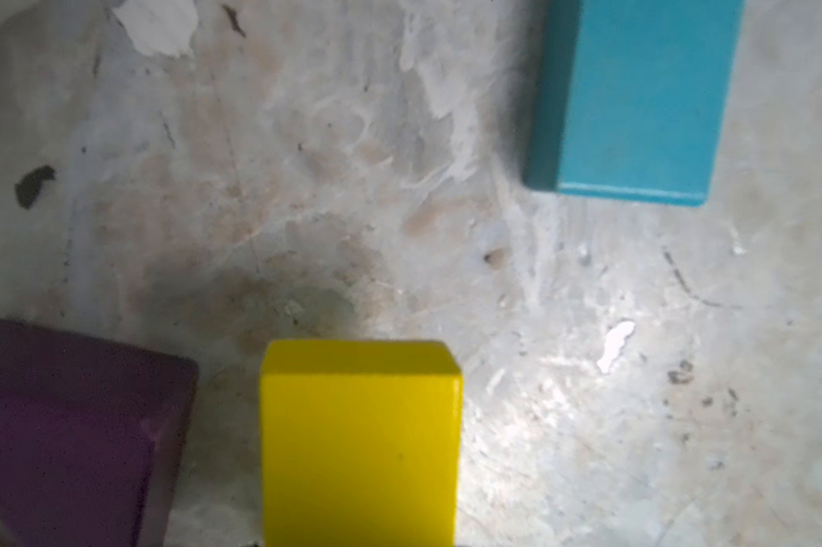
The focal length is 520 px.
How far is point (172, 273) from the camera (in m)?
0.106
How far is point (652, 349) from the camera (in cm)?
11.5
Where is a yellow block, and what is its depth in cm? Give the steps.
Location: (361, 405)
Edges: (265, 531), (453, 531)
Apparent size = 453 - 265 = 188 px
Physical size ≈ 2.8 cm
Distance = focal length * physical size / apparent size = 520 * 2.8 / 188 = 7.7 cm
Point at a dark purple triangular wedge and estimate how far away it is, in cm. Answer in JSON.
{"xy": [57, 414], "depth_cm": 7.9}
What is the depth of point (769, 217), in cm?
11.1
